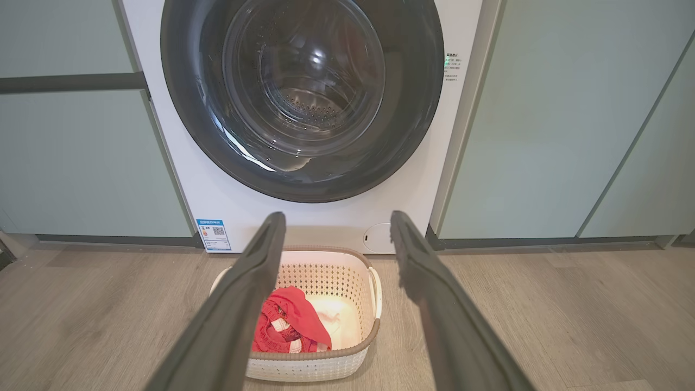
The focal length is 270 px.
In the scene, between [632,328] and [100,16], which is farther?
[632,328]

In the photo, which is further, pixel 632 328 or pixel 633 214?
pixel 633 214

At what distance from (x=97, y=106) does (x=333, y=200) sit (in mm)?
505

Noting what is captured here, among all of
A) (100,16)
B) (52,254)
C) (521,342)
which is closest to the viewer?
(100,16)

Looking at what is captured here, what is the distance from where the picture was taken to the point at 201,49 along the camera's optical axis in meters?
0.459

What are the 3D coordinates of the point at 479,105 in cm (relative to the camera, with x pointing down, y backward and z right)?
(-15.9, -52.1, 26.1)

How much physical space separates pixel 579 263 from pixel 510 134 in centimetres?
52.1

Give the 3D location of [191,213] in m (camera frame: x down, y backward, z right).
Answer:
(0.067, -0.681, -0.395)

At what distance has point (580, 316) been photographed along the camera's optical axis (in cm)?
61.5

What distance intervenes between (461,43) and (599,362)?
69.7cm

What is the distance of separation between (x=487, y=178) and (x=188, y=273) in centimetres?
78.9

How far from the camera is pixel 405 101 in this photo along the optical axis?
0.480m

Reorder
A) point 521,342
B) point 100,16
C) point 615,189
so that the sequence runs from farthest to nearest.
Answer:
point 615,189
point 521,342
point 100,16

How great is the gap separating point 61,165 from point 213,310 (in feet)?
2.655

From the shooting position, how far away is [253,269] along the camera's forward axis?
77mm

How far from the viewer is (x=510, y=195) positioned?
0.645 meters

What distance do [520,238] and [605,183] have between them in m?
0.238

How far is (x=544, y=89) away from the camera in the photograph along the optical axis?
0.506m

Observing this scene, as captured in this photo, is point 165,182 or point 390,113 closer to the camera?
point 390,113

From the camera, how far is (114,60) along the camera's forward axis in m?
0.466

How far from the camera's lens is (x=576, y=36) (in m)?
0.457

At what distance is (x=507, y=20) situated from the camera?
440 millimetres

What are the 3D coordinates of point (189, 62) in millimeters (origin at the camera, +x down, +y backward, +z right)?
(-220, -464, -274)
